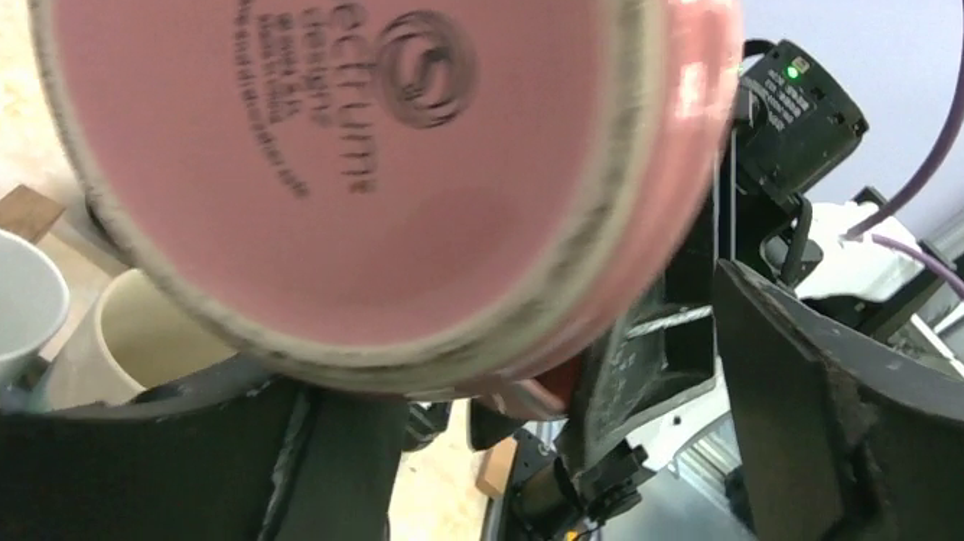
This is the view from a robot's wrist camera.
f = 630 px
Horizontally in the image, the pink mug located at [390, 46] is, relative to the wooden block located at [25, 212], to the right.
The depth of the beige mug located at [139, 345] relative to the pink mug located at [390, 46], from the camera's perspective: farther.
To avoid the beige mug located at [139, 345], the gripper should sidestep right.
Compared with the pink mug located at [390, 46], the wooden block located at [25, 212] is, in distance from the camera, farther.
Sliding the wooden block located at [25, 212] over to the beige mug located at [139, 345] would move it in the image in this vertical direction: down.
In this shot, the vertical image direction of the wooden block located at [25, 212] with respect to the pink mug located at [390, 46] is down.
